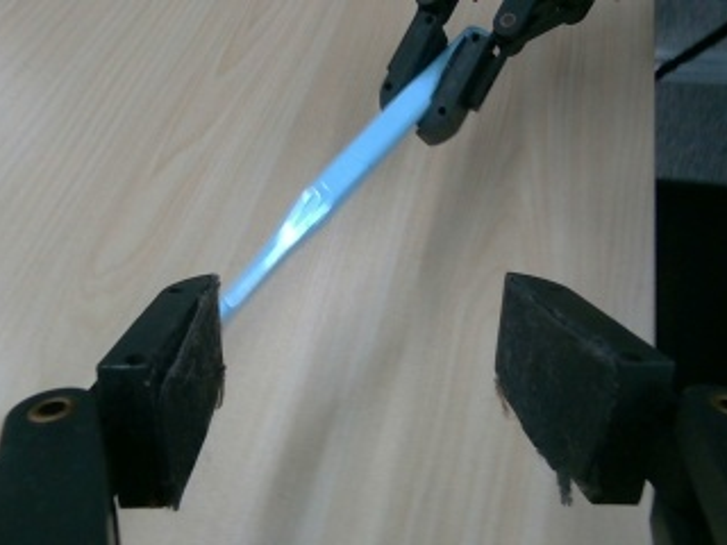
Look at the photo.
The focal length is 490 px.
The 3D distance between the spot at column 478, row 468 and the spot at column 628, row 46 comes to 10.0 in.
Along the camera's viewing axis, the spot at column 541, row 157 is 10.2 in out.
The z-distance from the camera to the spot at column 628, row 46 is 11.6 in.
In camera coordinates, the spot at column 478, row 468 has a depth of 7.4 in.
The distance between the camera and the spot at column 675, row 489 comes out to 2.7 in.
In camera coordinates, the spot at column 564, row 239 has a depth of 9.2 in.
From the lens, the spot at column 560, row 232 is about 9.3 in away.
